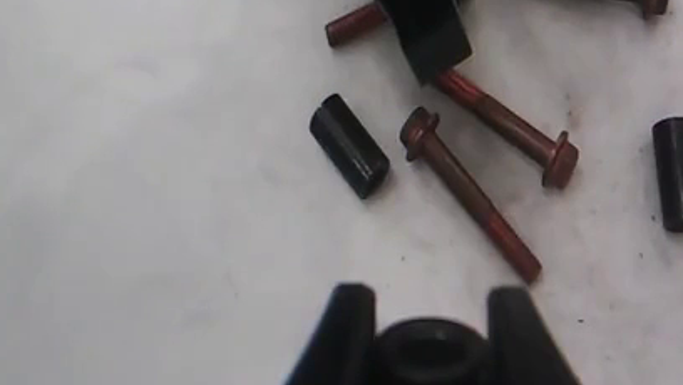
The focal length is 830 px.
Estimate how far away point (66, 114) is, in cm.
33.1
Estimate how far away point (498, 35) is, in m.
0.322
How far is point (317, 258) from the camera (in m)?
0.303
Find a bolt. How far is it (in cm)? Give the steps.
Position in the image: (419, 136)
Edges: (408, 118), (515, 272)
Size in the image = √((515 − 408)² + (272 − 118)²) = 188 px
Actual size ≈ 6.7 cm
Depth = focal length × actual size / size in the image = 830 × 6.7 / 188 = 29.6 cm
